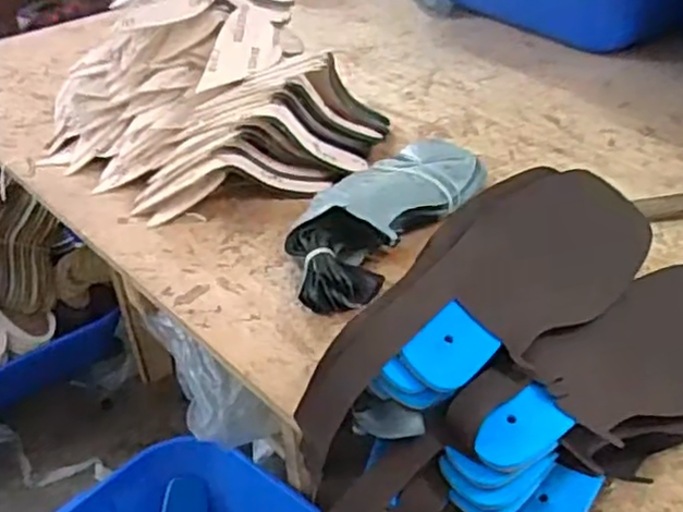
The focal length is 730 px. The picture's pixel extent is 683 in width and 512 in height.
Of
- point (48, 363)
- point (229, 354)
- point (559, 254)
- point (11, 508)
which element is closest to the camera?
point (559, 254)

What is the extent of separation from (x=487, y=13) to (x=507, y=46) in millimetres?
123

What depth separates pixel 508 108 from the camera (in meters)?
1.02

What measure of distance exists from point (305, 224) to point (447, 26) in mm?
731

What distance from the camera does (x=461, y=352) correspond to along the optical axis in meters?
0.47

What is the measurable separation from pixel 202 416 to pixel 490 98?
0.61m

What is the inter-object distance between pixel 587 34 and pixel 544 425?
84.7 cm

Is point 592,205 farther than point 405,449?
Yes

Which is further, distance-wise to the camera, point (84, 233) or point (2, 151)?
point (2, 151)

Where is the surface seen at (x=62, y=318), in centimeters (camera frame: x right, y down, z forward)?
(-59.8, 13.5, 156.1)

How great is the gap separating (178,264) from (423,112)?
17.40 inches

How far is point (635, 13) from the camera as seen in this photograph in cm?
106.8

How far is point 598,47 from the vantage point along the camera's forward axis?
44.71 inches

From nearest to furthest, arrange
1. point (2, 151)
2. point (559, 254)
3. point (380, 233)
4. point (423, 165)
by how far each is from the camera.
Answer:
point (559, 254), point (380, 233), point (423, 165), point (2, 151)

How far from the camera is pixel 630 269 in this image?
1.799 ft

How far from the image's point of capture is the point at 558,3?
3.699 ft

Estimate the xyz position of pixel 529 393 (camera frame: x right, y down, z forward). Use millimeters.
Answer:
(122, 90, 468)

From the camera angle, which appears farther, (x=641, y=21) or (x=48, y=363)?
(x=48, y=363)

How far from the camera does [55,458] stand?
1.48m

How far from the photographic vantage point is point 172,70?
0.89 meters

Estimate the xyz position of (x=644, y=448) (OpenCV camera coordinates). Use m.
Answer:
(0.200, 0.127, 0.473)

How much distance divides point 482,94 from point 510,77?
73 millimetres

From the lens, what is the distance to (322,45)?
128.4 cm
